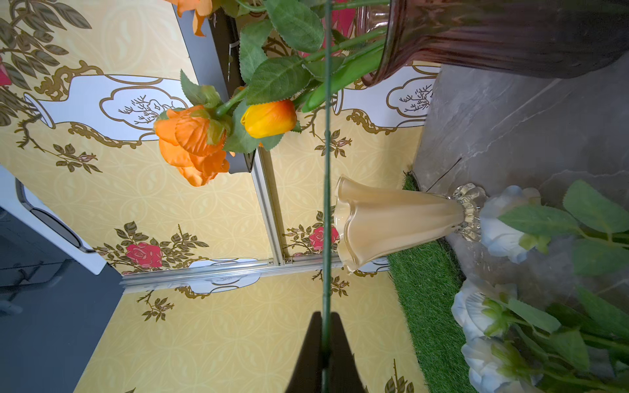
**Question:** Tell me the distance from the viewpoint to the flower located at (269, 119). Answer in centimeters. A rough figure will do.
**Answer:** 17

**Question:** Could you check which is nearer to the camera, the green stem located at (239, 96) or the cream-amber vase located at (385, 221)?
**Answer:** green stem

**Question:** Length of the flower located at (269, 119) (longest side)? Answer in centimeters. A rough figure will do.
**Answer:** 4

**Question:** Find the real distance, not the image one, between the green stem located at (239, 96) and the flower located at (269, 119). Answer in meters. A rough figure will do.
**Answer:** 0.05

